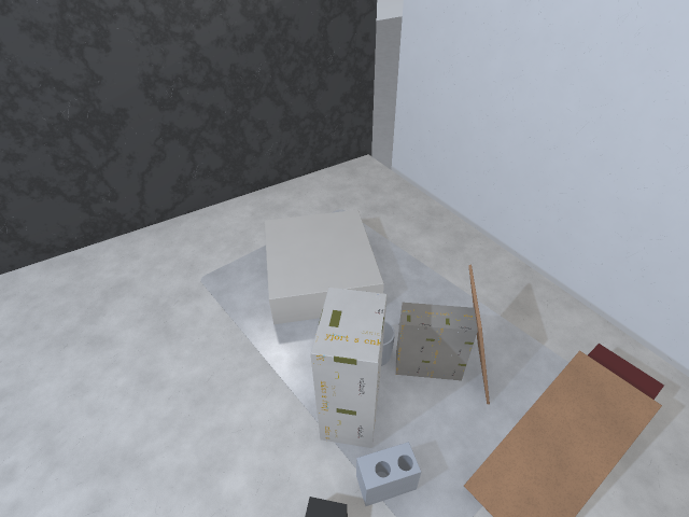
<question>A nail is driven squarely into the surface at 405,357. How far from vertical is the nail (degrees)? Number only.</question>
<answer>90</answer>
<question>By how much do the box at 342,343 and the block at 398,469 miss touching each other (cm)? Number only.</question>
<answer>2.9</answer>
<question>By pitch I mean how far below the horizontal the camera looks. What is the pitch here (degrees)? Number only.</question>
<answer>42</answer>
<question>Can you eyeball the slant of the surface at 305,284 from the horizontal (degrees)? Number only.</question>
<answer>0</answer>
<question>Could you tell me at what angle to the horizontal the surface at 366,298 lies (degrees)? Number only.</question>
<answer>0</answer>
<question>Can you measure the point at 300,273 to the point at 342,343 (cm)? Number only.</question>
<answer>31.2</answer>
